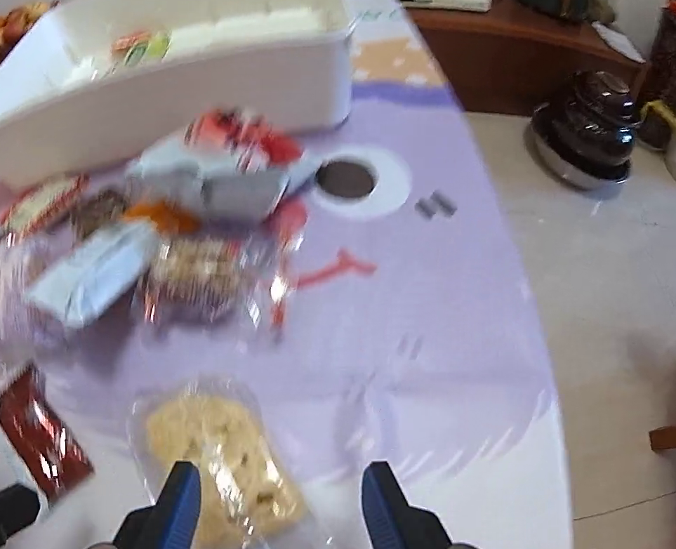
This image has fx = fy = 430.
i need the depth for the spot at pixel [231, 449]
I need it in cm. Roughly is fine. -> Depth: 16 centimeters.
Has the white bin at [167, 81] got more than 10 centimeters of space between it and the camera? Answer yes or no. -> yes
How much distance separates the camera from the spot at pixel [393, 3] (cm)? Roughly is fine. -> I'd say 42 centimeters.
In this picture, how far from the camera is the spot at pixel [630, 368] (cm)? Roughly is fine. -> Roughly 87 centimeters.
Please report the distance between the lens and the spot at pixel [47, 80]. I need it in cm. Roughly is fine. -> Depth: 34 centimeters.
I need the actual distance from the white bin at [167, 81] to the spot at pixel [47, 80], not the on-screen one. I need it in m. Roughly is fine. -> 0.24 meters or so.
